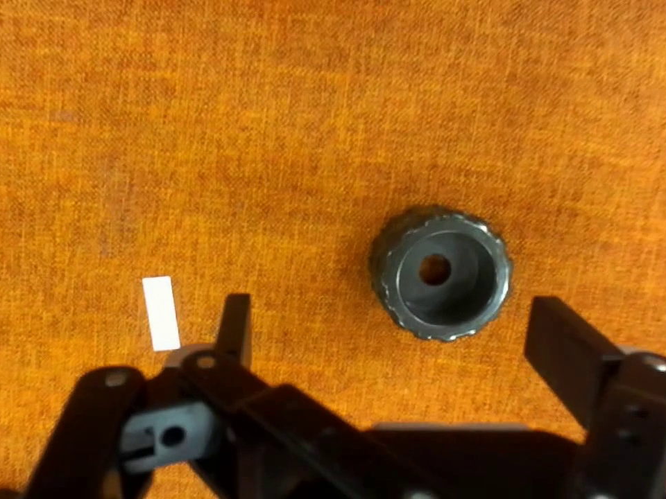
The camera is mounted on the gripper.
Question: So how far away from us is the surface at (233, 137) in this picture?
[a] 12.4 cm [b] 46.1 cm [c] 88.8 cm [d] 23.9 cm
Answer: d

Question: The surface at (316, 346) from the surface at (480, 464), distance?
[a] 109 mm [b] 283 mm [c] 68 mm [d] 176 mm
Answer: d

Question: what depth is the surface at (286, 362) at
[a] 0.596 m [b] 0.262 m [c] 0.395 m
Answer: b

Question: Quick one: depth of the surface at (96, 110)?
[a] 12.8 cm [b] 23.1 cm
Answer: b

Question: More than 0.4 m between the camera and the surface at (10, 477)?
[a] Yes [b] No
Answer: b

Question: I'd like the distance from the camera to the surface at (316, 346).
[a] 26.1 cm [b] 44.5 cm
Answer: a

